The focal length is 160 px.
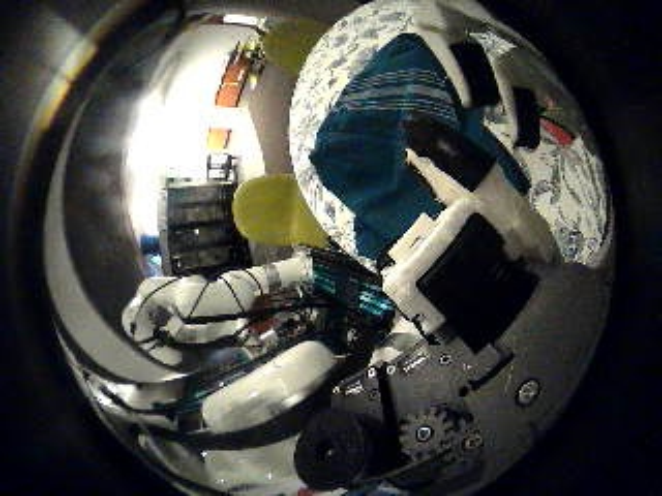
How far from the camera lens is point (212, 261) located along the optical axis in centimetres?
309.5

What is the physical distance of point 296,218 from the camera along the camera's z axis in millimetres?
1074

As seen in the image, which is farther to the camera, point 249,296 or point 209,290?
point 249,296

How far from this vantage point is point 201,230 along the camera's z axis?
2982 mm

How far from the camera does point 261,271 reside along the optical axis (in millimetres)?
490

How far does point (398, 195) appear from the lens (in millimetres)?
232

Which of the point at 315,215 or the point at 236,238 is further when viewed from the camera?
the point at 236,238

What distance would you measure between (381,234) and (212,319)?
0.381m

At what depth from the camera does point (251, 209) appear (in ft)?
2.984

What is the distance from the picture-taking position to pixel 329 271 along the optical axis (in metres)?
0.526

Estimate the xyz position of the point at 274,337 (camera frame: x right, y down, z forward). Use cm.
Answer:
(-21.2, 35.6, 52.8)

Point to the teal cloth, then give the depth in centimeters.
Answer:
[383, 135], 23.0 centimeters

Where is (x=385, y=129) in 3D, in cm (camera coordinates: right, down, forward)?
(9.5, -19.7, 22.2)

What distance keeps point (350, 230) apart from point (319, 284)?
0.303 meters

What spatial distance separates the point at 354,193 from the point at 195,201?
414.3 cm

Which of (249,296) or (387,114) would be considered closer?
(387,114)

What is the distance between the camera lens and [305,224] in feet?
3.381

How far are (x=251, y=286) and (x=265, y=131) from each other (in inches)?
117.90
